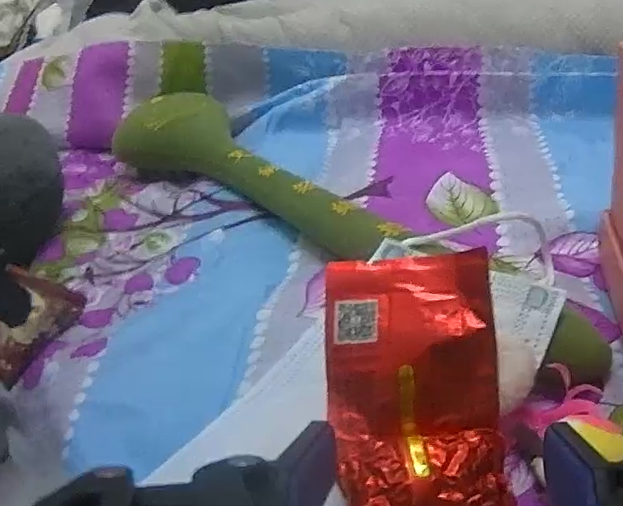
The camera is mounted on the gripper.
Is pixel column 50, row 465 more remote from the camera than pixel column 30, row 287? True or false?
false

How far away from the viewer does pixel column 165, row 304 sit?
~30.9 cm

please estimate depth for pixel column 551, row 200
~33.9 cm

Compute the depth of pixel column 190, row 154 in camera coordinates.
~43.7 cm

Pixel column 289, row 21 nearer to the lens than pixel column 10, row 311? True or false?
false

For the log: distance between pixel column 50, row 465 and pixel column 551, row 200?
~29.7 cm

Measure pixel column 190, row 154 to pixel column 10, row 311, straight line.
~23.4 cm

